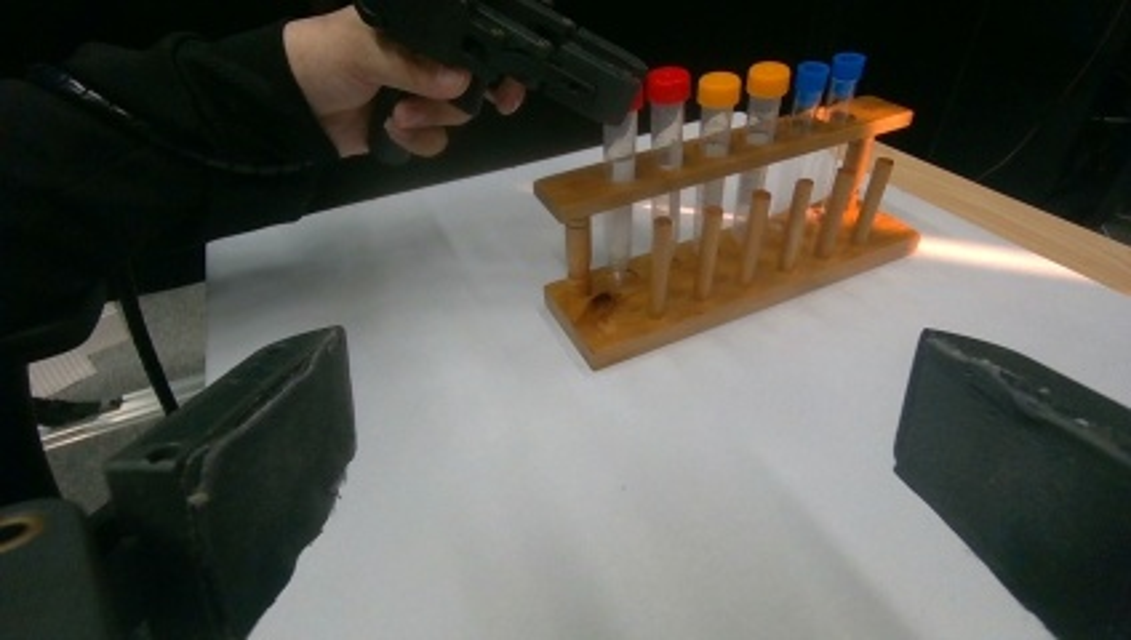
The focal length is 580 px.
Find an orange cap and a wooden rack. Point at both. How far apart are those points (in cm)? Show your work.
Orange cap: at (766, 76), depth ≈ 30.1 cm
Wooden rack: at (705, 281), depth ≈ 32.1 cm
Difference across the image ≈ 10.9 cm
Depth difference = 32.1 - 30.1 = 2.0 cm
Total distance = sqrt(difference across the image^2 + depth difference^2) = sqrt(10.9^2 + 2.0^2) = 11.1 cm
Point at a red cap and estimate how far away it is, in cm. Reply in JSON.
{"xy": [670, 78], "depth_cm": 28.2}
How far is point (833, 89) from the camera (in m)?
0.33
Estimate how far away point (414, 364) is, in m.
0.33
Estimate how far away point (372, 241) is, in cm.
43.2
